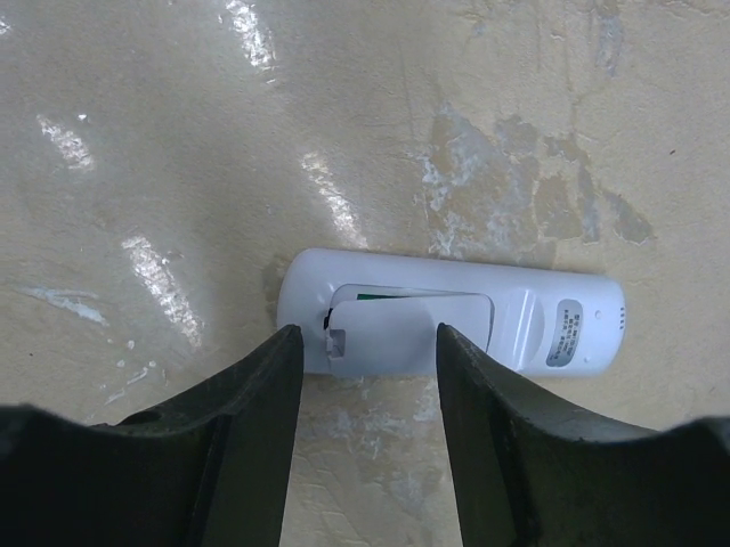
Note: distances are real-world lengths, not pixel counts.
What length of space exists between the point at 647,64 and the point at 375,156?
12.5 cm

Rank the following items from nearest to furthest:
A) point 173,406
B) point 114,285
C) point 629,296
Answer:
point 173,406 → point 114,285 → point 629,296

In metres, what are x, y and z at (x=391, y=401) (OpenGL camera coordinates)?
(0.007, -0.050, -0.186)

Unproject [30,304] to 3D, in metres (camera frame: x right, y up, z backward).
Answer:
(-0.113, -0.008, -0.146)

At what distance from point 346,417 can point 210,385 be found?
3.92 inches

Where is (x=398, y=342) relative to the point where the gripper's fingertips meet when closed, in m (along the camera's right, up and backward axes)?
(0.010, -0.004, -0.009)

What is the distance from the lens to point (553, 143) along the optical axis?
183mm

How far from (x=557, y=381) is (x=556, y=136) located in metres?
0.11

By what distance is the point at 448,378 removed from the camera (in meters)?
0.12

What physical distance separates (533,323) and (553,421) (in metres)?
0.10

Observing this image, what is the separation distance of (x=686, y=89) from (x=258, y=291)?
20.1cm

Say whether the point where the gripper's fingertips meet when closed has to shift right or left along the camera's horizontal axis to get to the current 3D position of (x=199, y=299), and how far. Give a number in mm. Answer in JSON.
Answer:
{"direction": "left", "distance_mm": 61}

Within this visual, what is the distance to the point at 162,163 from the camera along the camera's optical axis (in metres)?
0.15

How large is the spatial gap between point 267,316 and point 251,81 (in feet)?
0.27

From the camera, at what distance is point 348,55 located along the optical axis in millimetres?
156

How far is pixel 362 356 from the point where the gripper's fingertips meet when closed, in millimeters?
11

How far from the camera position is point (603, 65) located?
18.2 cm

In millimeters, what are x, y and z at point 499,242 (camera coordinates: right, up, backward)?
(51, 16, -185)

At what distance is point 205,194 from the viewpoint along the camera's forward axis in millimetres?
153

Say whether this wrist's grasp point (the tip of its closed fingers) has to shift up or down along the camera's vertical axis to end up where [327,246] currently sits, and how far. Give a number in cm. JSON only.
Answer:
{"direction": "up", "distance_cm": 3.0}

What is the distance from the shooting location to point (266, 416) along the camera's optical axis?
96mm

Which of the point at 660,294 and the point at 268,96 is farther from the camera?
the point at 660,294

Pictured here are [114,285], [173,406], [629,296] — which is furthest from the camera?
[629,296]

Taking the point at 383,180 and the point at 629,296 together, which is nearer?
the point at 383,180

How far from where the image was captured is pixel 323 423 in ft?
0.59

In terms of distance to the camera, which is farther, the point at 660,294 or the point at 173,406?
the point at 660,294

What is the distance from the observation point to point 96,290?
15.0cm
